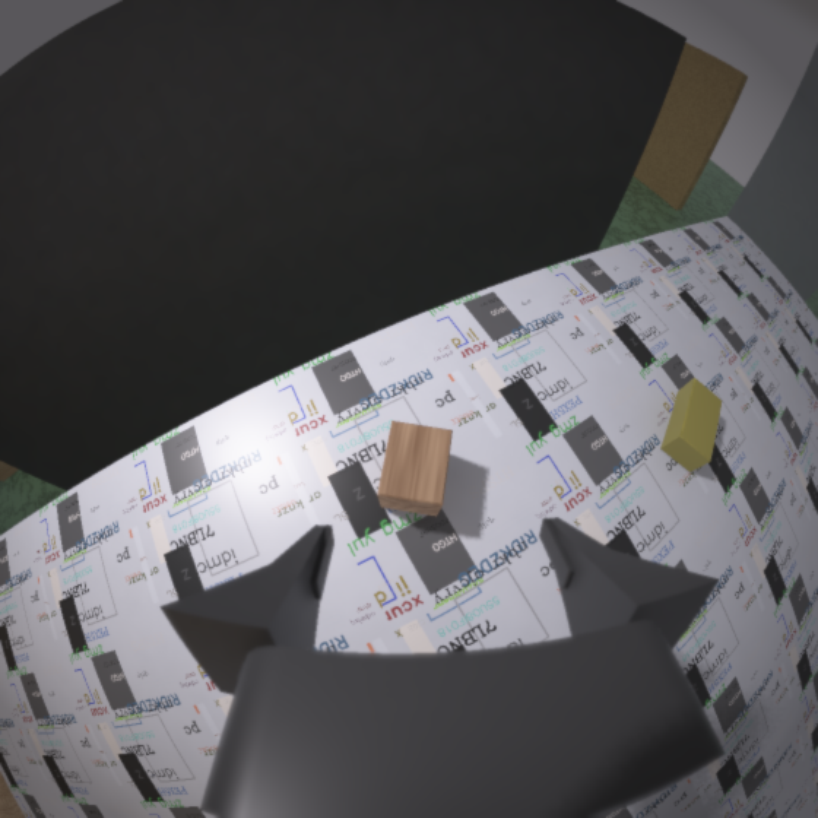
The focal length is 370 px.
Question: The surface at (66, 533) is the target. How far do I shift sideways and vertically to align?
Answer: 35.0 centimetres to the left; 11.9 centimetres down

Question: Tell me the along-axis distance from the gripper's tips to the block at (693, 425).
Answer: 14.3 centimetres

Question: How far does the arm still need to advance before the fingertips are even with the block at (415, 468)?
Answer: 10.9 centimetres

